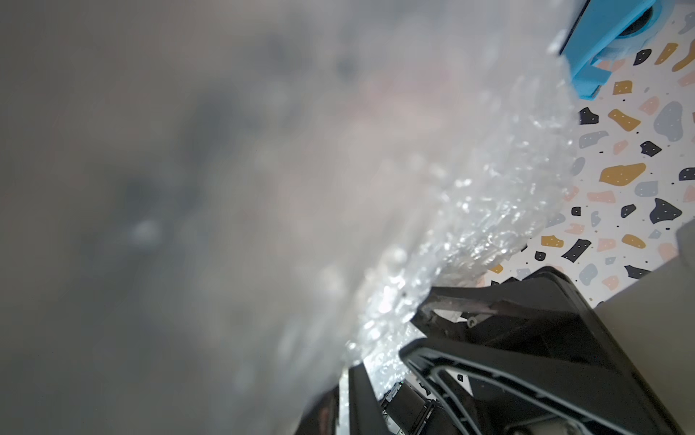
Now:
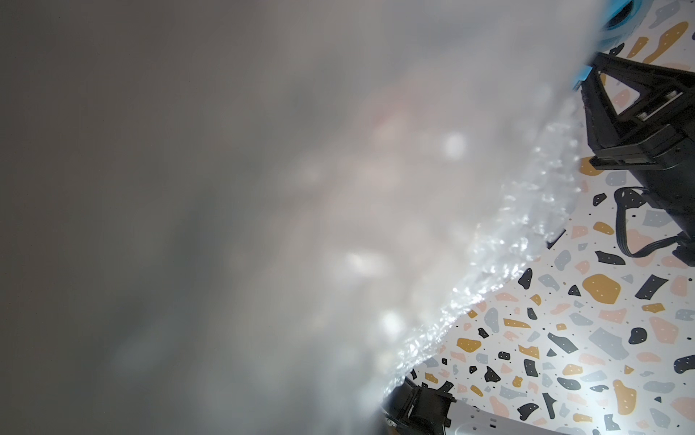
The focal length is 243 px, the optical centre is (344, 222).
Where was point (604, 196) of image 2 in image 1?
[633, 207]
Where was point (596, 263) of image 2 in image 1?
[626, 279]
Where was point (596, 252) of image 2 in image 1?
[626, 267]
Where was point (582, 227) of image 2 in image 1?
[610, 240]
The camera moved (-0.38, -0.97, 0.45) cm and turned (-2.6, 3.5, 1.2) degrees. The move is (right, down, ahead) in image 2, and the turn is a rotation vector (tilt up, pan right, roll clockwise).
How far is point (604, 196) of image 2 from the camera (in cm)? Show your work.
Same point in image 1: (633, 207)
Lens distortion: small
Corrected for the turn = (633, 207) rotated by (2.6, -3.5, -1.2) degrees = (600, 192)
Parallax in x = 600 - 604 = -4 px, too small to triangulate
Estimated depth ≈ 50.2 cm
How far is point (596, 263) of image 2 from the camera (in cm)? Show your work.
Same point in image 1: (626, 279)
Lens distortion: small
Corrected for the turn = (626, 279) rotated by (2.6, -3.5, -1.2) degrees = (592, 259)
Parallax in x = 592 - 596 = -4 px, too small to triangulate
Estimated depth ≈ 52.7 cm
